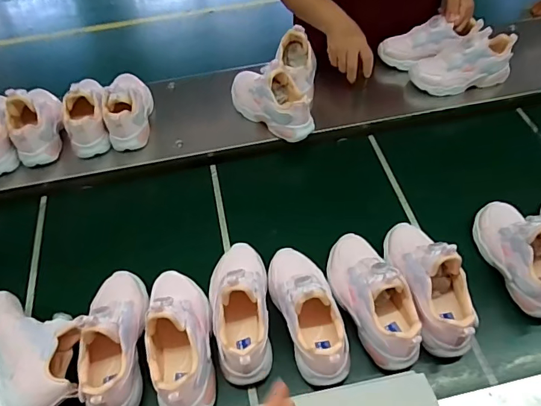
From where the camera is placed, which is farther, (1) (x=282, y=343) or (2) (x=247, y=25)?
(2) (x=247, y=25)

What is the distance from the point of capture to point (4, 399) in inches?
21.05

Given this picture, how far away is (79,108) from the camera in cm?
82.6

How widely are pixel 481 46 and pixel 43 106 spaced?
32.42 inches

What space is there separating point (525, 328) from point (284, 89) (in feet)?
1.868

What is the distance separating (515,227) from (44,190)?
31.32 inches

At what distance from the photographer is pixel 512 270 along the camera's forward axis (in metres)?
0.640

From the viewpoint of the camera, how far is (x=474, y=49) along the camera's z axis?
83.4 centimetres

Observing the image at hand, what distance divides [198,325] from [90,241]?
0.968 feet

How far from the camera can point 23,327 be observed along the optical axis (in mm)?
570

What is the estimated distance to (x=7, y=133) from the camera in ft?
2.566

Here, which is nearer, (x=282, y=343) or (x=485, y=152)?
(x=282, y=343)

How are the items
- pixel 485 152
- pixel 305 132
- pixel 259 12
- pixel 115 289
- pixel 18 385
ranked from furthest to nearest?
1. pixel 259 12
2. pixel 485 152
3. pixel 305 132
4. pixel 115 289
5. pixel 18 385

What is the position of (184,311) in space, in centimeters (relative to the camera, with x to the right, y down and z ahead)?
(-11.3, 14.2, 57.8)

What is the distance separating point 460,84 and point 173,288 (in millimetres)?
663

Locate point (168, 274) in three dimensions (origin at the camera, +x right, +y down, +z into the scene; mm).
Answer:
(-152, 108, 663)

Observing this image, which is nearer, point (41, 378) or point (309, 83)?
point (41, 378)

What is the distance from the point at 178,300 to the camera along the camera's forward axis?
605 mm

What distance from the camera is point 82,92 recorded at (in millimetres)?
789

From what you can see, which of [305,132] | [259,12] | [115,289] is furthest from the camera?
[259,12]

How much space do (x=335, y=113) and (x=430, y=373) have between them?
0.553m

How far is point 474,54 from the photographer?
837 mm

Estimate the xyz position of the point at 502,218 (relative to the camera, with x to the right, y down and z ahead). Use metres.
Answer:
(0.360, 0.025, 0.686)
